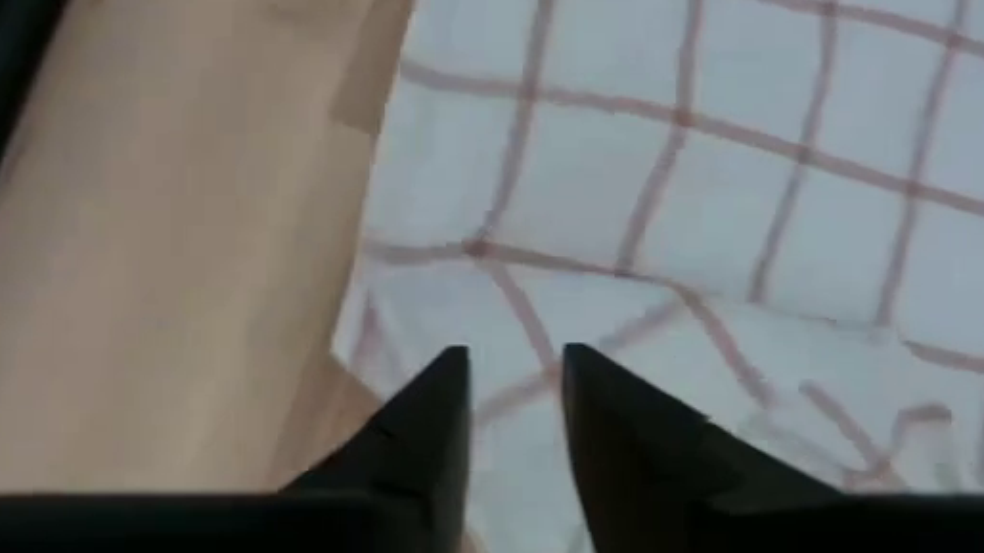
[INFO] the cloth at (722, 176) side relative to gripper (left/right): Right
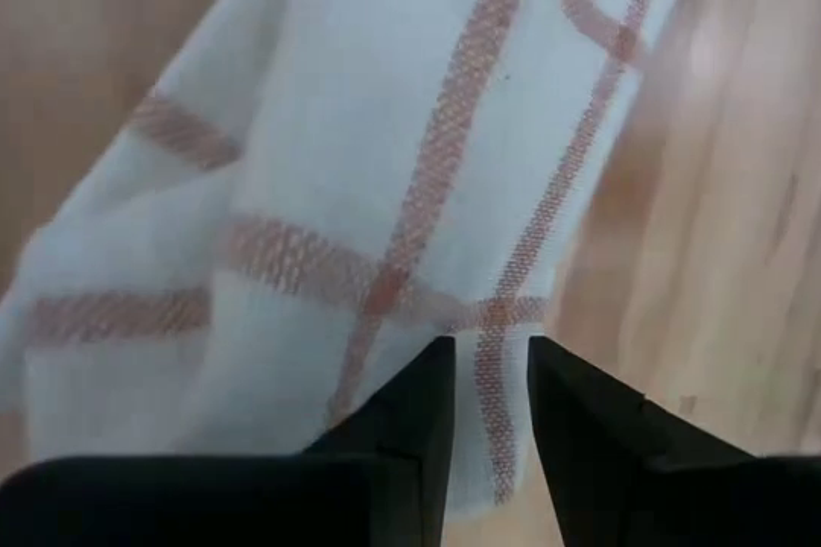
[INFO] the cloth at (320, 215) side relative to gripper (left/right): Left
